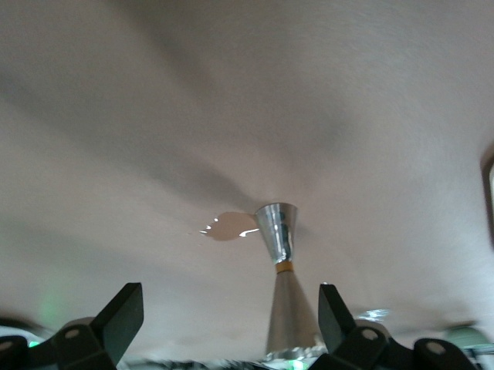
Where does the metal jigger sit, left or right, with respect to the gripper?
[A] left
[B] right
[B]
Tell me how much farther the gripper must advance to line up with the metal jigger.
[A] 0.03 metres
[B] 0.05 metres
[C] 0.09 metres
[A]
